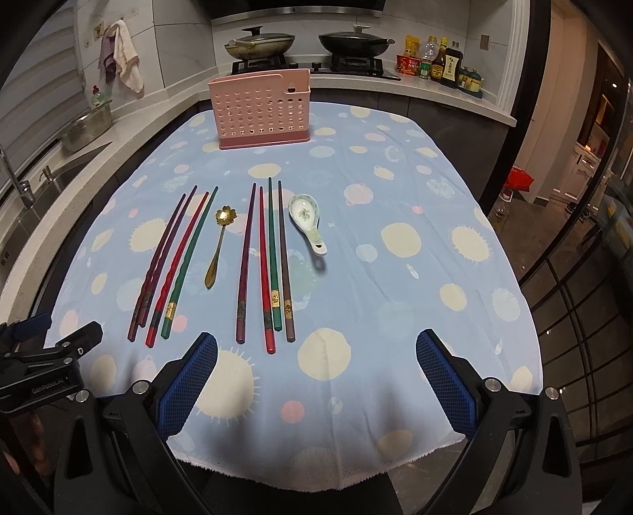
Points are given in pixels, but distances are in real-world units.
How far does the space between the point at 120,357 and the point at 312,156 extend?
0.406 m

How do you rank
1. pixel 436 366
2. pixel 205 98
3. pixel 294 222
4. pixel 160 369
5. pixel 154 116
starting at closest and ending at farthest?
1. pixel 436 366
2. pixel 160 369
3. pixel 294 222
4. pixel 154 116
5. pixel 205 98

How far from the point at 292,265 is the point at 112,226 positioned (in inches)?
12.57

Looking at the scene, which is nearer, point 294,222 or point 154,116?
point 294,222

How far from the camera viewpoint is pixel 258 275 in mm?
246

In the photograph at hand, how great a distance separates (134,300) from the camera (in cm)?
22.1

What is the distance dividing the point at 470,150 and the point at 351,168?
0.847 meters

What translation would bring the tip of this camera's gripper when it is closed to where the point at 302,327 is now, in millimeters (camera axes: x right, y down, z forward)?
(-15, 18, 84)

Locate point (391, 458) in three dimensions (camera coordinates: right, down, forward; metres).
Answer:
(0.057, 0.151, 0.143)

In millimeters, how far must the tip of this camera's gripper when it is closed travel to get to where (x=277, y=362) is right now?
85

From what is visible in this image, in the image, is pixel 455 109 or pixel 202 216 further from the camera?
pixel 455 109

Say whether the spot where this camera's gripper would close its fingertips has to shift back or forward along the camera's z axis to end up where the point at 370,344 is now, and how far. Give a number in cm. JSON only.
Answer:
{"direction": "forward", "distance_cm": 7.5}

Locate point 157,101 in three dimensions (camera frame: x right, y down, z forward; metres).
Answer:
(-0.632, -0.648, 0.641)

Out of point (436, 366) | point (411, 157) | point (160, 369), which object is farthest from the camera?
point (411, 157)

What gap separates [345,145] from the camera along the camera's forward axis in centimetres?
42.4

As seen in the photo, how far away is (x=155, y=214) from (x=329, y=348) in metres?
0.313

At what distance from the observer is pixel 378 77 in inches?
28.00

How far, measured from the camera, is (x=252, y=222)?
29.4 cm

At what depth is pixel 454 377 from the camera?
7.3 centimetres

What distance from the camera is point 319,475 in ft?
0.445

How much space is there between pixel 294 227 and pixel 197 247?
0.396ft

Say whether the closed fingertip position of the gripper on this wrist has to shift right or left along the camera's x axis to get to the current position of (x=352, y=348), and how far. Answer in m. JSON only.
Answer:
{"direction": "right", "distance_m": 0.029}

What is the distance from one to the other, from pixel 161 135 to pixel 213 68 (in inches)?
32.14

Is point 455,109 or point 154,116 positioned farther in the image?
point 455,109

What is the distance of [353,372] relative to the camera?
0.619 ft

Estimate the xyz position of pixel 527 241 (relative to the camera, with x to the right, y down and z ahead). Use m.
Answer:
(1.573, -0.184, 1.331)

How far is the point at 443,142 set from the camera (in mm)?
828
